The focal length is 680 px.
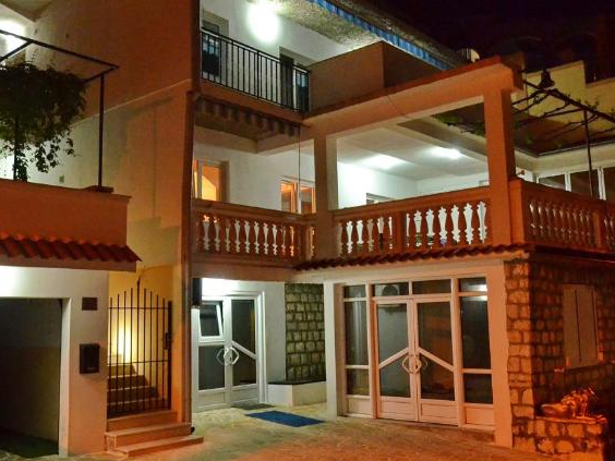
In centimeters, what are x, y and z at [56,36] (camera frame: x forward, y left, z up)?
(1540, 585, 451)

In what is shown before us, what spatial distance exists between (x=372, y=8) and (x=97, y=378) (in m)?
10.9

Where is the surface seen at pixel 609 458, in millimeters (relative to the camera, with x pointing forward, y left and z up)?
(9829, -4197, -3167)

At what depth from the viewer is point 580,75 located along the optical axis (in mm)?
18550

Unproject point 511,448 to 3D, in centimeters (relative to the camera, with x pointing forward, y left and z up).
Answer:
(1076, -313, -334)

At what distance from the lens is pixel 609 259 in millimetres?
12816

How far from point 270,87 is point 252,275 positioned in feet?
14.9

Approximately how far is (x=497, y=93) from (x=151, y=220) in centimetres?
656

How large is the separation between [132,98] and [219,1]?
3.06m

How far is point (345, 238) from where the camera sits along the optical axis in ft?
44.2

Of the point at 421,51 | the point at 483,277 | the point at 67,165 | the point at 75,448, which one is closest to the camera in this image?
the point at 75,448

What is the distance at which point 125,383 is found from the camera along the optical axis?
11572mm

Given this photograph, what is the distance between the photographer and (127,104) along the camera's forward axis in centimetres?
1339

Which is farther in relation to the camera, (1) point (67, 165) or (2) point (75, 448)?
(1) point (67, 165)

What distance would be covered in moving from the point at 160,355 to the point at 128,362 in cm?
70

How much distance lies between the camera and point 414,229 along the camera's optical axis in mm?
12516

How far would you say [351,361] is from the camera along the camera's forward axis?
13.6 m

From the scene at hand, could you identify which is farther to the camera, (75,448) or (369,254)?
(369,254)

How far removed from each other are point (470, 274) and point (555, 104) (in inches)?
317

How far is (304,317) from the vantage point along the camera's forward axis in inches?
621

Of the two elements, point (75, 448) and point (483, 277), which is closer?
point (75, 448)

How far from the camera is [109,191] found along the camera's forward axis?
10.3 metres

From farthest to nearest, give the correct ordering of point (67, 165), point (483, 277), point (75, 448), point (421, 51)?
point (421, 51) → point (67, 165) → point (483, 277) → point (75, 448)
